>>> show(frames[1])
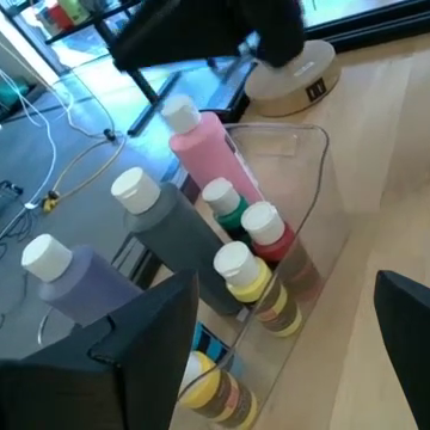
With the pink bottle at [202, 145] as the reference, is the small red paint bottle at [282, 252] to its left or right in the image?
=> right
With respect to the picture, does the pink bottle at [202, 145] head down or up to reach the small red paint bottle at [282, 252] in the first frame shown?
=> down
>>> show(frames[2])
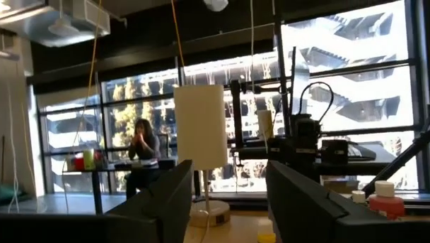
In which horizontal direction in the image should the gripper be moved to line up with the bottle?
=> right
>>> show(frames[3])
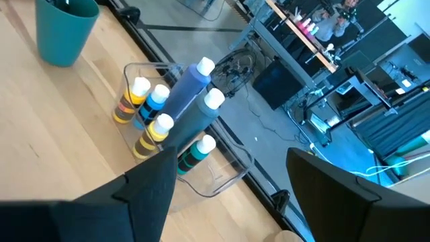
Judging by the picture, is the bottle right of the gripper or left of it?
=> left
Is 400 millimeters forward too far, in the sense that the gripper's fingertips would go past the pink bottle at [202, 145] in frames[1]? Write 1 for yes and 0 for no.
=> 1
